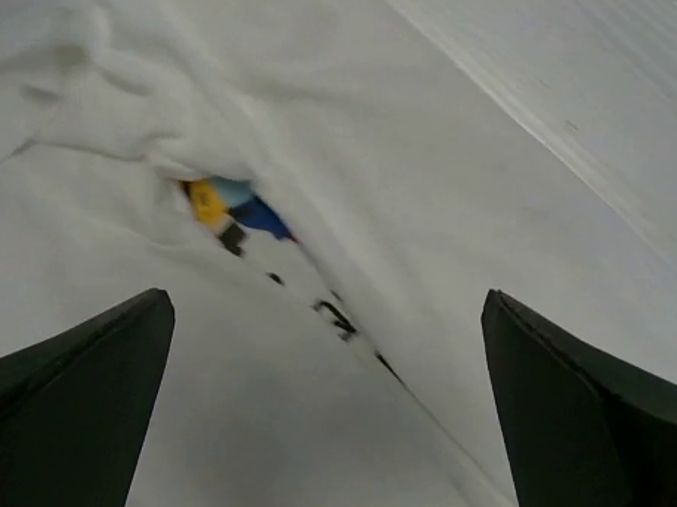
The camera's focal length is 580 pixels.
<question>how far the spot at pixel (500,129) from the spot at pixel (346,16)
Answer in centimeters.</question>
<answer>approximately 8.8 cm</answer>
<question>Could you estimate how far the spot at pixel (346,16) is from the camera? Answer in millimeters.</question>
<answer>approximately 267 mm</answer>
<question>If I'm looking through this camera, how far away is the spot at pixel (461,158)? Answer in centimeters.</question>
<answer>approximately 26.3 cm</answer>
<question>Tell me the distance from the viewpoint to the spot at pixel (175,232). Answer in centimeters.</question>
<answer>approximately 27.5 cm</answer>
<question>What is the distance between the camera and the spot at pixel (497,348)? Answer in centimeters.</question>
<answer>approximately 13.7 cm</answer>
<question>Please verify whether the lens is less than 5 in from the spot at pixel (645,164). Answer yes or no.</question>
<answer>no</answer>
